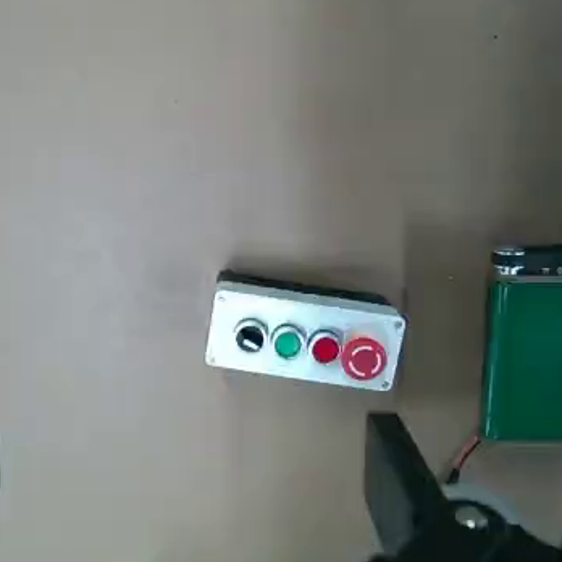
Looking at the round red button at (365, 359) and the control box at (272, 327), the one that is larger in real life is the control box.
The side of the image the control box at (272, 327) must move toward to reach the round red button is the right.
